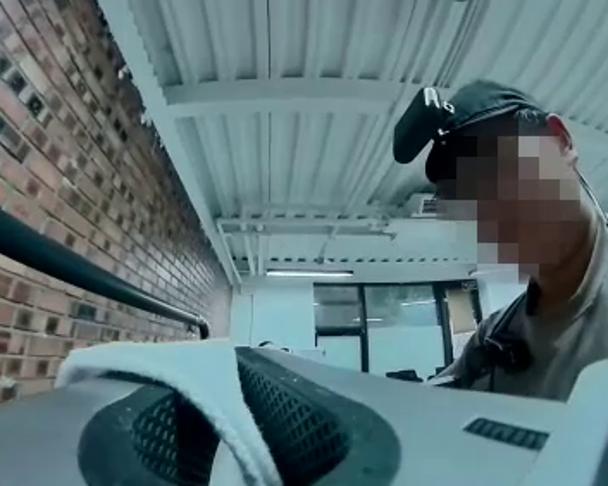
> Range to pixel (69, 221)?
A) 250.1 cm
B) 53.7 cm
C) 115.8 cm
B) 53.7 cm
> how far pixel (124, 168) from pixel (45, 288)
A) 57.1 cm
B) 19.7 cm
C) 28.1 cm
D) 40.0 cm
A) 57.1 cm
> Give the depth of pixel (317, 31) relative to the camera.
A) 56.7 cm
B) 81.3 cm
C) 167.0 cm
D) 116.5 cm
D) 116.5 cm
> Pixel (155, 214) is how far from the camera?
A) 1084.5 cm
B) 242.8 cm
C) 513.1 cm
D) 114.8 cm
D) 114.8 cm
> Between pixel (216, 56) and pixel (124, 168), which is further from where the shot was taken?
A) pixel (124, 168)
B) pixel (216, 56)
B) pixel (216, 56)
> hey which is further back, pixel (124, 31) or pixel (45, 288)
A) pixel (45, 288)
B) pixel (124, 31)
B) pixel (124, 31)
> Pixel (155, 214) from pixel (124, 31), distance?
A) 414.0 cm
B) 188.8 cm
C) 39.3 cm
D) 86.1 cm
D) 86.1 cm
